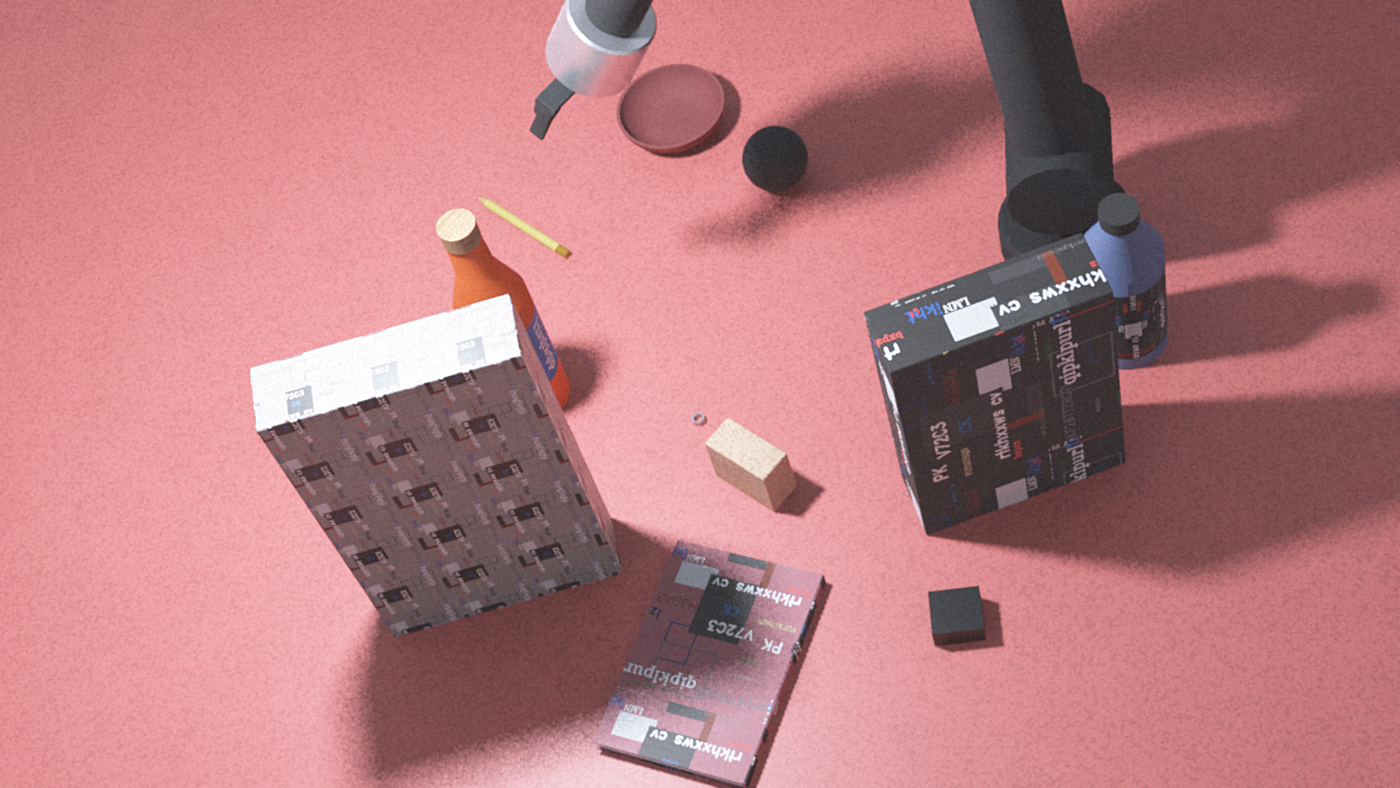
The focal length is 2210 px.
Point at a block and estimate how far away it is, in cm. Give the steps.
Location: (956, 616)
Edges: (953, 588), (959, 643)
Size in the image = √((959 − 953)² + (643 − 588)²) = 55 px
True size ≈ 4.1 cm
Depth = focal length × true size ÷ size in the image = 2210 × 4.1 ÷ 55 = 164.7 cm
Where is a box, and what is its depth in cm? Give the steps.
Location: (439, 465)
Edges: (308, 508), (571, 432)
Size in the image = √((571 − 308)² + (508 − 432)²) = 274 px
True size ≈ 19.4 cm
Depth = focal length × true size ÷ size in the image = 2210 × 19.4 ÷ 274 = 156.5 cm
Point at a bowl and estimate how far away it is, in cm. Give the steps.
Location: (670, 108)
Edges: (617, 108), (722, 108)
Size in the image = 722 − 617 = 105 px
True size ≈ 9.4 cm
Depth = focal length × true size ÷ size in the image = 2210 × 9.4 ÷ 105 = 197.8 cm
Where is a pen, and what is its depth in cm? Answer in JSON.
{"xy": [525, 227], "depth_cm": 192.2}
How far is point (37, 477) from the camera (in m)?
1.885
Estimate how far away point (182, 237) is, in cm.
200.6
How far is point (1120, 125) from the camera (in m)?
1.865
